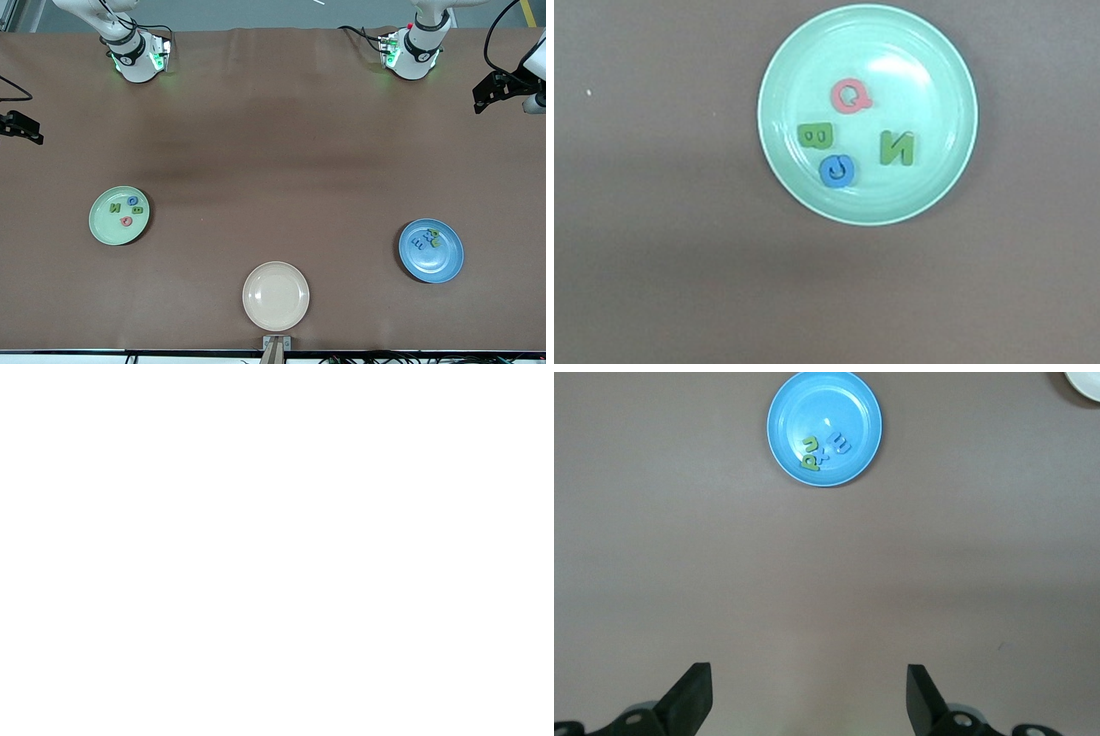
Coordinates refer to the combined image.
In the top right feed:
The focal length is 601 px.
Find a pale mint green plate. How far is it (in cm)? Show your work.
Position in the image: (924, 67)
Edges: (757, 115), (978, 115)
Size in the image = 978 - 757 = 221 px
True size ≈ 20.0 cm
Distance = focal length · true size / size in the image = 601 · 20.0 / 221 = 54.4 cm
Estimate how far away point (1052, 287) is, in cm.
58.7
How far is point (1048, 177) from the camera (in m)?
0.568
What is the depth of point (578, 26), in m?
0.549
